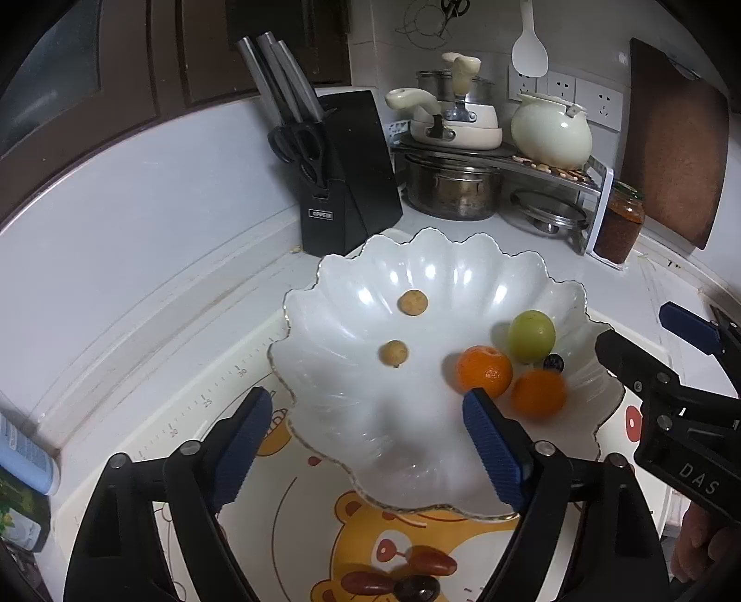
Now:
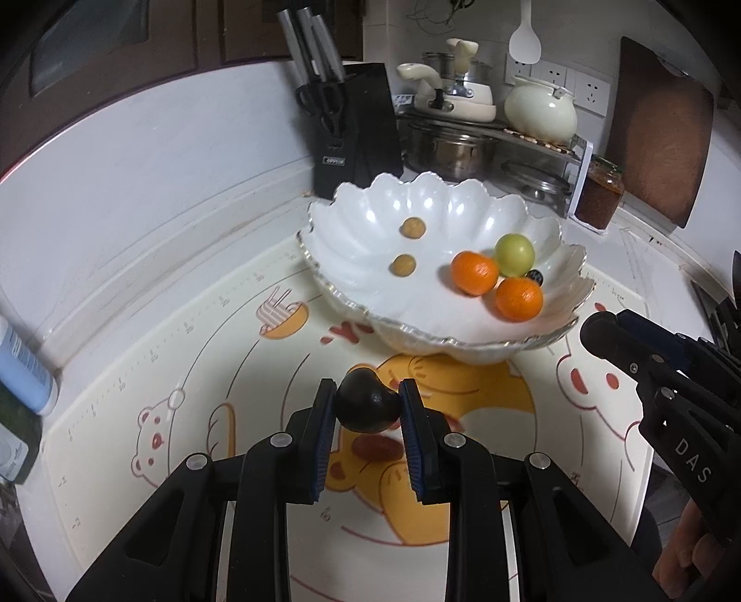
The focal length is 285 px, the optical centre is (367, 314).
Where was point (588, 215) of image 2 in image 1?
[606, 248]
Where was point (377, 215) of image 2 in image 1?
[370, 292]
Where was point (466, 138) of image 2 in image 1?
[470, 170]
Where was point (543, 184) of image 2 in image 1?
[557, 219]
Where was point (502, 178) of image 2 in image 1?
[512, 211]
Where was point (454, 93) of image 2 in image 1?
[455, 118]
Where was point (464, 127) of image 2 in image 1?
[468, 157]
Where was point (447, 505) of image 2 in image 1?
out of view
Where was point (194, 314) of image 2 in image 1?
[178, 414]
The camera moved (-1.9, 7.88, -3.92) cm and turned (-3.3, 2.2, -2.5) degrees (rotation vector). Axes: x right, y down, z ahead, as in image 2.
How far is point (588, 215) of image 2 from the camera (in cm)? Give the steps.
Match in image 1: (606, 248)
Lens distortion: too large to triangulate
Estimated depth ≈ 41.6 cm
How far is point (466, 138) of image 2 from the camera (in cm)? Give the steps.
Match in image 1: (470, 170)
Lens distortion: too large to triangulate
Estimated depth ≈ 44.6 cm
